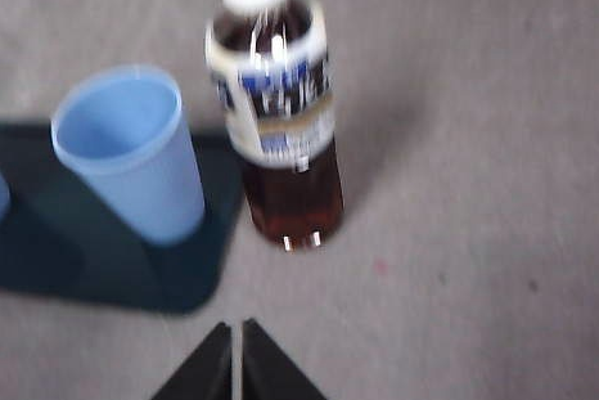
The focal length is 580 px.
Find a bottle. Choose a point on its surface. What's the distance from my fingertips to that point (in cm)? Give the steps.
Where the fingertips would meet: pixel (238, 340), depth: about 12.3 cm
Bottle: pixel (268, 61), depth: about 27.1 cm
Forward = object depth - fingertip depth = 27.1 - 12.3 = 14.8 cm
Right of the fingertips: about 1.5 cm
Down from the fingertips: about -9.5 cm
Straight-line distance = sqrt(forward^2 + right^2 + down^2) = sqrt(14.8^2 + 1.5^2 + (-9.5)^2) = 17.7 cm
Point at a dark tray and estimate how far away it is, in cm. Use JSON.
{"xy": [59, 245], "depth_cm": 43.6}
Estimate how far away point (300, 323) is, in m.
0.369
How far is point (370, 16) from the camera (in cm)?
51.6
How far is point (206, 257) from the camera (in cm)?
40.5
